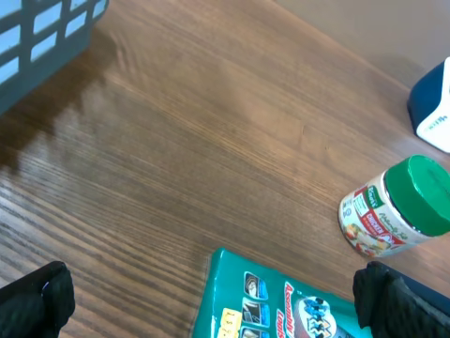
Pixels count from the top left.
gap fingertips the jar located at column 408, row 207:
21 centimetres
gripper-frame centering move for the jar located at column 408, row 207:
15 centimetres right, 6 centimetres down
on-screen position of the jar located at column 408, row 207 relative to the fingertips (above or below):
above
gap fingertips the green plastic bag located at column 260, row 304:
12 centimetres
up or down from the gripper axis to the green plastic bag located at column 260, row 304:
down
